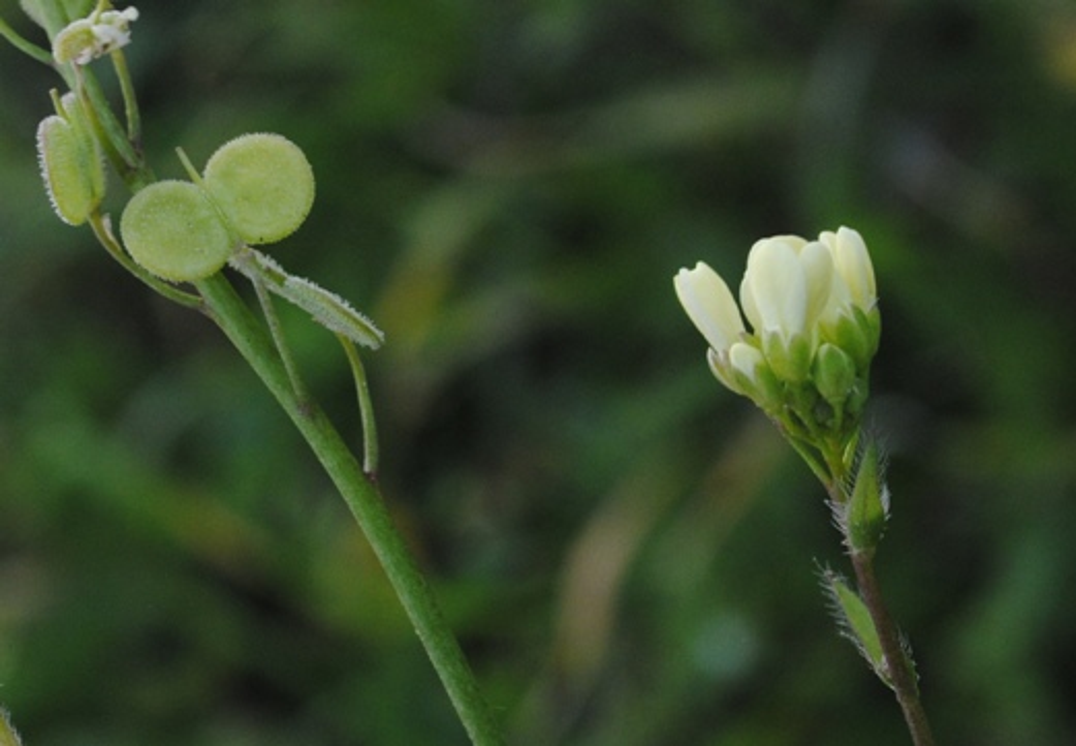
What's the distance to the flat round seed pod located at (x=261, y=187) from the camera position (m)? 0.143 m
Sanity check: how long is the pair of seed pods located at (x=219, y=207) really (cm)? 1.1 cm
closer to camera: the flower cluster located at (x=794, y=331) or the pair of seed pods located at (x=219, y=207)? the pair of seed pods
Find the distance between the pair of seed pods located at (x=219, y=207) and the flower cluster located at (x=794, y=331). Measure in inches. 1.7 in
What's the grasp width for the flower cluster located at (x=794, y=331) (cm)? 1.2 cm
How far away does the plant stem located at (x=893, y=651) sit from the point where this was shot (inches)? 5.8 in
